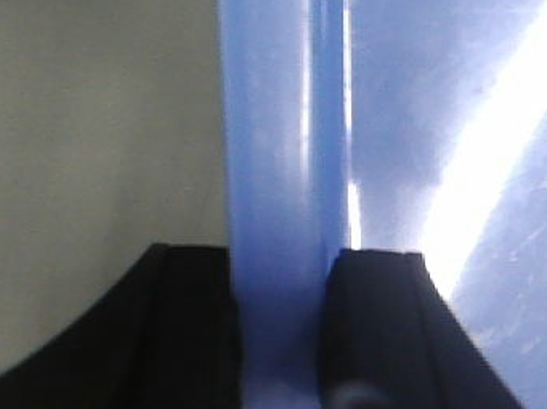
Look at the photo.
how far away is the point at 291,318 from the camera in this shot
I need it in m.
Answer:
0.112 m
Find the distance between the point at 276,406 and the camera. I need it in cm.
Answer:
11.6 cm
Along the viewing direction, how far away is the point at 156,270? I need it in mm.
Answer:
104 mm
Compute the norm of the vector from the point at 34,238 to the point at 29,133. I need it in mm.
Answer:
132 mm
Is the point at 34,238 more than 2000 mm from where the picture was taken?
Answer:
no
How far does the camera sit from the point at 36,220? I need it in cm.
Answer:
100.4 cm
